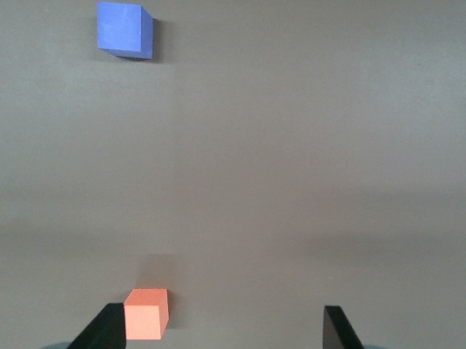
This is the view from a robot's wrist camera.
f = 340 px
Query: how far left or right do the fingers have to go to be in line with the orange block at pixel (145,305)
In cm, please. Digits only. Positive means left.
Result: +15.5
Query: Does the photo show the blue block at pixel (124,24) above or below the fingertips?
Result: above
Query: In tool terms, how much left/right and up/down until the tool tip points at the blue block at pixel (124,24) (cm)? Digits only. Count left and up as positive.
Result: +15.7, +24.8
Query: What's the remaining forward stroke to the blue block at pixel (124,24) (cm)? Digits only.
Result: 32.3
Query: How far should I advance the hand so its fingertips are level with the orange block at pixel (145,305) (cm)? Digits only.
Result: 36.8
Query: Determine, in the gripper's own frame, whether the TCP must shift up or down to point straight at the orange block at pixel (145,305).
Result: down
